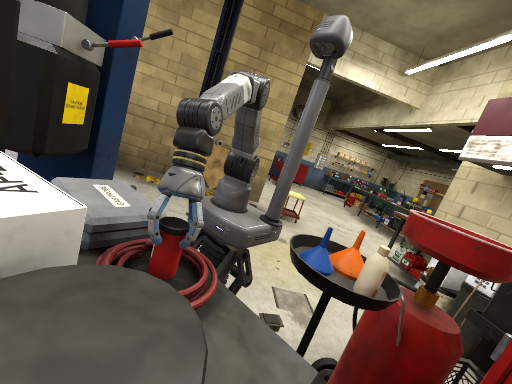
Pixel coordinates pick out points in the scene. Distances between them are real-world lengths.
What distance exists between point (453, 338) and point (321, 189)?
10.723 meters

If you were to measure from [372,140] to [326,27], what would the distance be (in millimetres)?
11298

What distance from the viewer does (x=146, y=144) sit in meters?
4.789

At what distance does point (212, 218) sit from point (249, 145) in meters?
0.267

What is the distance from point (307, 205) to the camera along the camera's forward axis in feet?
22.822

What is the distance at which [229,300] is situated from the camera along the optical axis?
0.445m

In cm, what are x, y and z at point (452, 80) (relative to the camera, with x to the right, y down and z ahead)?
(384.1, -218.0, 455.8)

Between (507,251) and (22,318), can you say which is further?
(507,251)

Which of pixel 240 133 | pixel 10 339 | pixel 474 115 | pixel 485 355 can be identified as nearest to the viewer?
pixel 10 339

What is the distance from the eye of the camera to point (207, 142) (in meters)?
0.422

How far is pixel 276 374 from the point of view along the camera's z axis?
33.1cm

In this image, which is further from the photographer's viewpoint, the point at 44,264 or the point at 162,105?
the point at 162,105

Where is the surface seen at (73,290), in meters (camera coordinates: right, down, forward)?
(-0.119, 0.064, 0.152)

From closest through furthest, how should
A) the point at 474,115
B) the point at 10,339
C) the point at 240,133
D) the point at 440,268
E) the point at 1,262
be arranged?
1. the point at 10,339
2. the point at 1,262
3. the point at 240,133
4. the point at 440,268
5. the point at 474,115

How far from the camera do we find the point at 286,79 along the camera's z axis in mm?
4728

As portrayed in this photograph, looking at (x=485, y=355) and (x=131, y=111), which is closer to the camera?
(x=485, y=355)

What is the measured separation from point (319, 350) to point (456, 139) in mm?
6929

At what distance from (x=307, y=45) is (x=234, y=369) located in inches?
213.36

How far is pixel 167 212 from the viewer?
3192 mm

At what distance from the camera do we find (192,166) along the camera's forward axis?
15.93 inches

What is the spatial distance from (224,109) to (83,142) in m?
0.660

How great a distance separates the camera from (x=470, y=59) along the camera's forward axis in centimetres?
431.2

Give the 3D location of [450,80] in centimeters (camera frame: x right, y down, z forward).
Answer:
(384.0, -220.1, 460.4)
